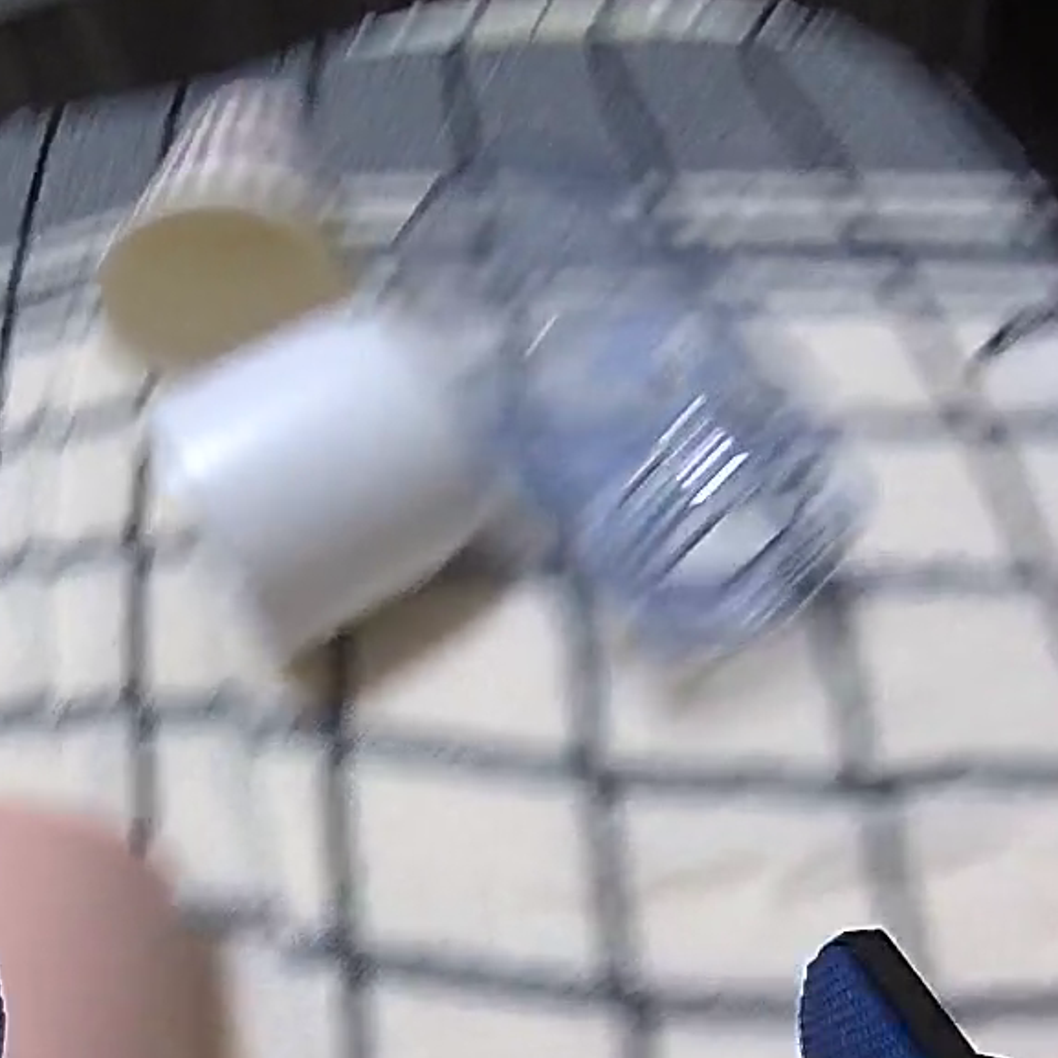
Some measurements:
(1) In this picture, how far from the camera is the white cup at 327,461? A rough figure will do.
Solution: The camera is separated from the white cup at 327,461 by 9 inches.
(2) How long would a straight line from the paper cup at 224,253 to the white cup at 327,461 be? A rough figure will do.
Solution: The paper cup at 224,253 and the white cup at 327,461 are 4 inches apart.
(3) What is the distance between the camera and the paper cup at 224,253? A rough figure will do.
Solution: From the look of it, the paper cup at 224,253 is 12 inches from the camera.
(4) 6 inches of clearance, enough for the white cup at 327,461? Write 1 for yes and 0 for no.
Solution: 1
